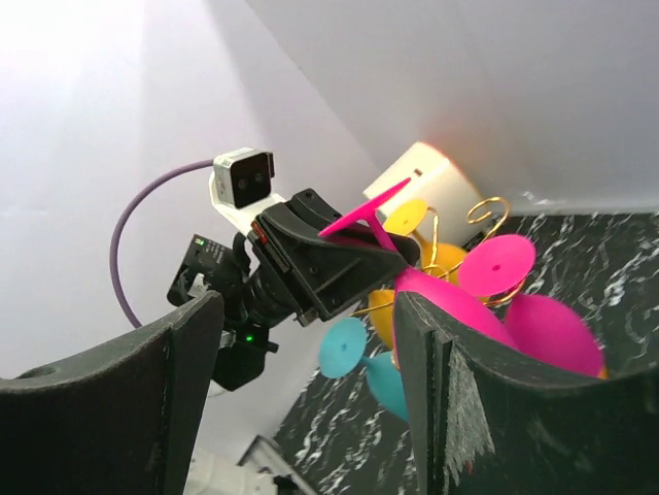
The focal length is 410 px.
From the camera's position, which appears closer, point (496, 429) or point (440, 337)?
point (496, 429)

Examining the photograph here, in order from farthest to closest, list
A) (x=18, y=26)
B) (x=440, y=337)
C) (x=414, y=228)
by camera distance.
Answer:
(x=18, y=26) → (x=414, y=228) → (x=440, y=337)

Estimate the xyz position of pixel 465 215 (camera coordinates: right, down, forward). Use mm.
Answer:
(275, -74, 819)

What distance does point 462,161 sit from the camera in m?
0.924

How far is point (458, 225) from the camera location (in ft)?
2.711

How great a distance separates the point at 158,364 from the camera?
86mm

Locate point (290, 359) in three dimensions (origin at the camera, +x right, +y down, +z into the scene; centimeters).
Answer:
(-9.8, 26.7, 100.3)

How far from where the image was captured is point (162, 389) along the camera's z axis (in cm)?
8.8

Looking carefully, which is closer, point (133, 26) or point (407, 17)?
point (407, 17)

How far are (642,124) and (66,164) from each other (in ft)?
3.200

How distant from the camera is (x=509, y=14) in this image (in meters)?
0.620

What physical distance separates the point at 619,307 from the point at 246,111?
2.636 ft

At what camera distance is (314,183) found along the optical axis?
1012 mm

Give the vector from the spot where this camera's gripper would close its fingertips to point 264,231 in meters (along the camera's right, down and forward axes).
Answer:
(-0.043, -0.032, 0.167)

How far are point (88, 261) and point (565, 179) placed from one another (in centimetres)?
93.7

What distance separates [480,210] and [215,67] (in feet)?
2.078

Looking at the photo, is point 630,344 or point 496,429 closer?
point 496,429

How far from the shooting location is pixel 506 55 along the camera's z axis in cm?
67.1

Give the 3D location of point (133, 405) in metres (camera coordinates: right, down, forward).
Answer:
(-0.037, 0.029, 0.075)

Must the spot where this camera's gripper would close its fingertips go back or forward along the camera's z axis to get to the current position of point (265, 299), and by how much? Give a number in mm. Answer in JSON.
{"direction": "forward", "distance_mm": 218}

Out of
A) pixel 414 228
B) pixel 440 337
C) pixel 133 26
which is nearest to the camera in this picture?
pixel 440 337

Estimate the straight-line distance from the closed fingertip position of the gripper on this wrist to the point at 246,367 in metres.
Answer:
0.293

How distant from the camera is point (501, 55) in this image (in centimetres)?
67.5

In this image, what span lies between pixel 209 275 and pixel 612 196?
0.756 m

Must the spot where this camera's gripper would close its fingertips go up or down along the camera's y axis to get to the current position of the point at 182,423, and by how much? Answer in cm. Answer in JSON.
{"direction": "down", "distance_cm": 2.7}

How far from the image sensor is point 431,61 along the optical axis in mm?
764

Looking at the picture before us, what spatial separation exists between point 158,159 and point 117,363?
821mm
